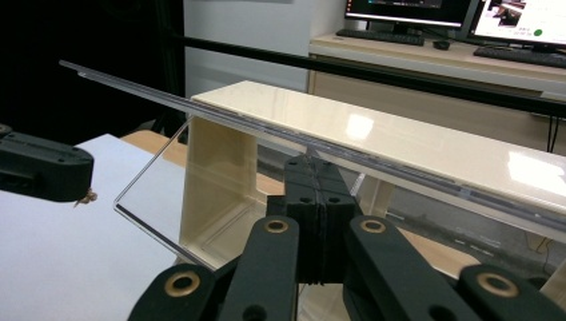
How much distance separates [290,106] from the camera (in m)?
0.204

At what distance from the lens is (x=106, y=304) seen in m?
0.335

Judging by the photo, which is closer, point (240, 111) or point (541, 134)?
point (240, 111)

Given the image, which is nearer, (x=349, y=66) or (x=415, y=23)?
(x=349, y=66)

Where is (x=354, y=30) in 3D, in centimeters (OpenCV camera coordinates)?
(42.6, -77.0, 171.5)

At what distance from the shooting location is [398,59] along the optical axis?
1200mm

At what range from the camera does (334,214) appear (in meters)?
0.080

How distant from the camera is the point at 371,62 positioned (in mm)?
1262

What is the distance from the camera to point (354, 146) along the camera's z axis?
155mm

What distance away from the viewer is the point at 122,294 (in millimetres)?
346

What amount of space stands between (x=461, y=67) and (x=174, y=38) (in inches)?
51.49

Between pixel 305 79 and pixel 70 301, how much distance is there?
127.0 centimetres

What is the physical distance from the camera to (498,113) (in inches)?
42.70

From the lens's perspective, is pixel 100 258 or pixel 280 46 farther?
pixel 280 46

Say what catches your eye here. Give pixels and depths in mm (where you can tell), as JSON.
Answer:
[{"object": "raised clear lid", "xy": [220, 111]}, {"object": "keyboard", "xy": [407, 39], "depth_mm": 1408}]

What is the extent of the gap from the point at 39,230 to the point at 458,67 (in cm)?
132.1

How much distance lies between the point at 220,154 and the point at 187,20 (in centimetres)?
170.4

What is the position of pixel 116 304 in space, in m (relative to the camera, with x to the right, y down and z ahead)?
(-0.193, 0.168, 0.335)
